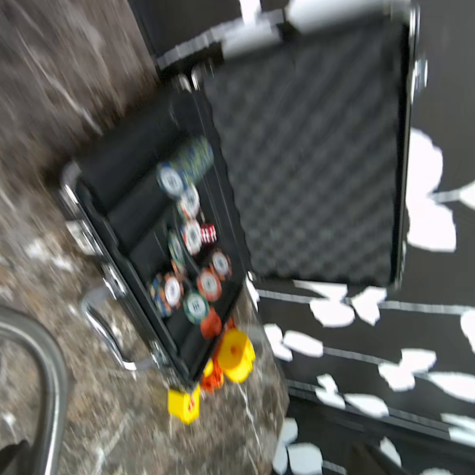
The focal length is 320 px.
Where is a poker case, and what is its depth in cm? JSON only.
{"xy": [298, 109], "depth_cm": 34.1}
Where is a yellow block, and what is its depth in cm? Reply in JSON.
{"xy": [237, 352], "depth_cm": 47.4}
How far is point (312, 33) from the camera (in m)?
0.296
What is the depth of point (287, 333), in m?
0.747
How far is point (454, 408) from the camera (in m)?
0.685
